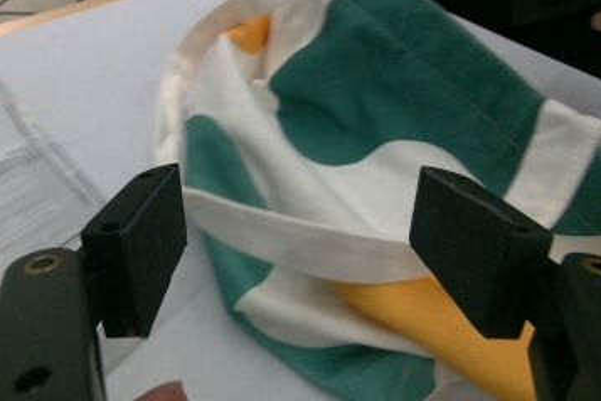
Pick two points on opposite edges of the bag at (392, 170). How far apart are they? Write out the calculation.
Actual size ≈ 19.4 cm
Edges: (267, 348), (481, 45)
Apparent size = sqrt((481 - 267)^2 + (348 - 45)^2) = 371 px
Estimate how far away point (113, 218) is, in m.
0.077
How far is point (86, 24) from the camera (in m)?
0.378
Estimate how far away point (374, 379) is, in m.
0.188
